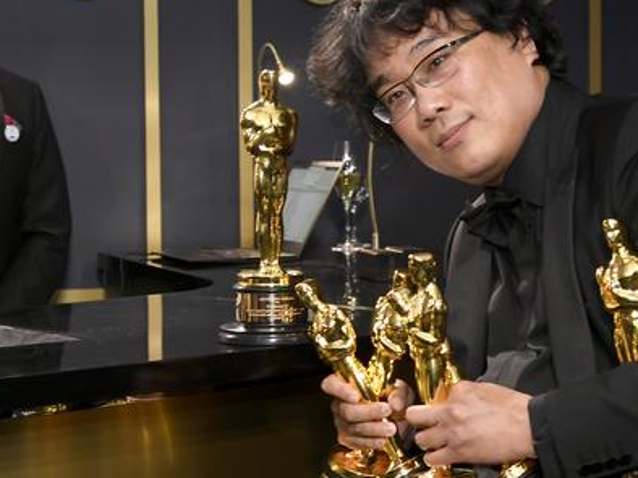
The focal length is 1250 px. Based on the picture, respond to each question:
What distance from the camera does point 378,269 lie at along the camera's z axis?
334cm

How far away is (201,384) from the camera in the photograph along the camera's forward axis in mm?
1997

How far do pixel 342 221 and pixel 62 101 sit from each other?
1139 mm

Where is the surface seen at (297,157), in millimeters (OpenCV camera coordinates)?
(-83, -305, 4715)

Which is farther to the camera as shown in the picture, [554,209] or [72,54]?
[72,54]

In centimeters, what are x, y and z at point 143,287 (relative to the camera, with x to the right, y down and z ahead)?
(-57, 16, 404)

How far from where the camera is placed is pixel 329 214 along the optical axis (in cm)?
472

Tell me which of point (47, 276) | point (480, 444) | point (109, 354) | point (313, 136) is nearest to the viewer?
point (480, 444)

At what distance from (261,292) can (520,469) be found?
0.62 metres

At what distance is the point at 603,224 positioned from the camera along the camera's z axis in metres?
1.72

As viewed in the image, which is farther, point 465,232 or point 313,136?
point 313,136

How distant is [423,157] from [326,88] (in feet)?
0.79

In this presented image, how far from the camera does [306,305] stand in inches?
77.1

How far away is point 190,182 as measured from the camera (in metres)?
4.56

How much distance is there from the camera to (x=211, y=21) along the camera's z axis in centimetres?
455

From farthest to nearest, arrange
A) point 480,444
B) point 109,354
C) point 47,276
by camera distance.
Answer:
1. point 47,276
2. point 109,354
3. point 480,444

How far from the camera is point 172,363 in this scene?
1.95 m

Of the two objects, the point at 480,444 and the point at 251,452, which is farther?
the point at 251,452

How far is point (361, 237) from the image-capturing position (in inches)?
190

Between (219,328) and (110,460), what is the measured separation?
0.34m

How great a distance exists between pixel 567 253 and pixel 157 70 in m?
2.91

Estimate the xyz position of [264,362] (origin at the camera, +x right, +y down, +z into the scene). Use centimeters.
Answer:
(-9, 20, 205)

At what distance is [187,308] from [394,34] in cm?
85
